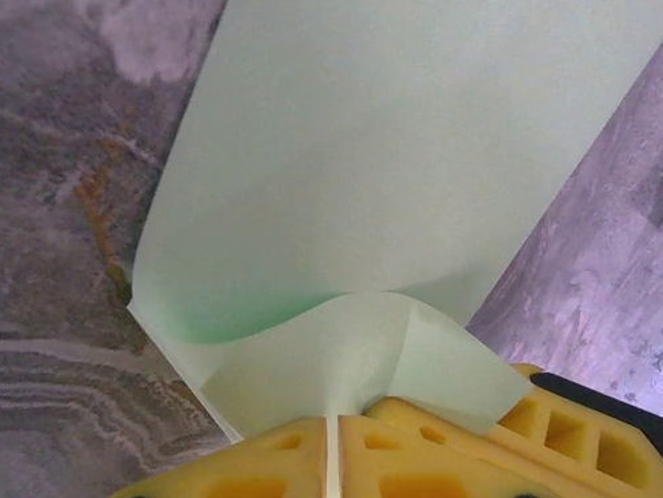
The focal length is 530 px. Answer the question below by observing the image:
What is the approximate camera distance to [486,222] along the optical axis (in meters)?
0.118

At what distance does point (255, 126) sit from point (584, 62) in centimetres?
8.3

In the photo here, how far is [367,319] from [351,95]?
0.154 feet

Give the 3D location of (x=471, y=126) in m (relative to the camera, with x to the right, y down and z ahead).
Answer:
(0.025, -0.022, 0.093)

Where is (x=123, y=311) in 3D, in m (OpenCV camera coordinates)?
(-0.025, 0.008, 0.062)

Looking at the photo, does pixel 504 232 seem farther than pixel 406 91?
Yes

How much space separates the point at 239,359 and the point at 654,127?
15.7 cm

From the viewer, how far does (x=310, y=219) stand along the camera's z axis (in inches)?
2.95

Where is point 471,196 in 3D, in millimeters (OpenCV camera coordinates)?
(28, -11, 107)

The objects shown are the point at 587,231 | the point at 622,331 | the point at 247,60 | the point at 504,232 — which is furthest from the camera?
the point at 622,331

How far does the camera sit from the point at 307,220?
75 mm

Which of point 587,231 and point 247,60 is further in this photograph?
point 587,231

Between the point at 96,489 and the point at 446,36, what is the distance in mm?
84

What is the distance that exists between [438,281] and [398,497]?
55 millimetres

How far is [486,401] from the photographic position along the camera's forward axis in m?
0.109

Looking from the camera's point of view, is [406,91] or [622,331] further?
[622,331]

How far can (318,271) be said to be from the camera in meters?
0.083

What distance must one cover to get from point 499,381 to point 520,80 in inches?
2.35

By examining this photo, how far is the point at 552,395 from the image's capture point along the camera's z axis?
121mm

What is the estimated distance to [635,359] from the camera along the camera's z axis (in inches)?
22.47

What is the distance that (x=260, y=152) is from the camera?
6.3 centimetres

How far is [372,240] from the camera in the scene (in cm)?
8.9

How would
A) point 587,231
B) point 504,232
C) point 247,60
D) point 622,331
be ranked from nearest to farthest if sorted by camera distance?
point 247,60
point 504,232
point 587,231
point 622,331
